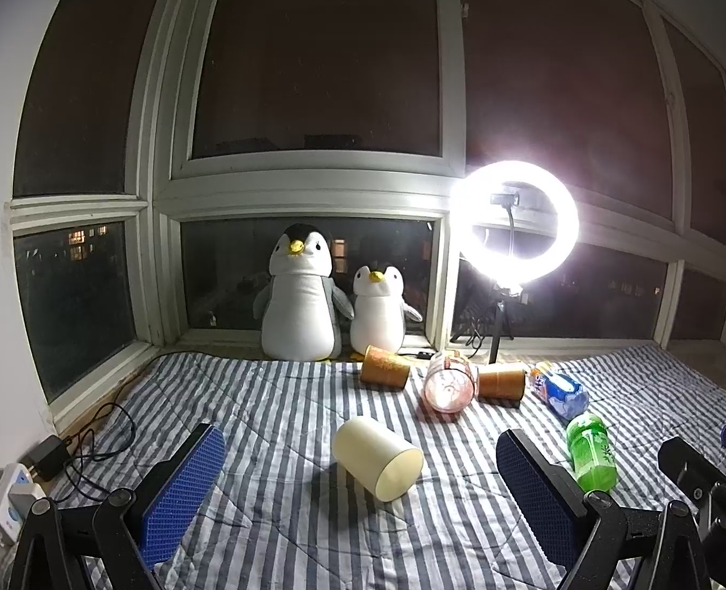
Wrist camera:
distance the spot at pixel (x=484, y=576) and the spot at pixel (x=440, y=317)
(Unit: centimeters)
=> Approx. 62.8 centimeters
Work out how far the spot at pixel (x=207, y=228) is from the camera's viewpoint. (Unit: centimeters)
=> Approx. 77.0 centimeters
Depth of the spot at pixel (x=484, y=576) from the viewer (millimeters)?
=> Approx. 218 millimeters
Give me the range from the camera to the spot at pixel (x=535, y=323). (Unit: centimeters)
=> Approx. 85.4 centimeters
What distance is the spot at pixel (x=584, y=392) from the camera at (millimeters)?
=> Approx. 464 millimeters
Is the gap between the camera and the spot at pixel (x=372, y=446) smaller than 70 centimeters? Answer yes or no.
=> Yes
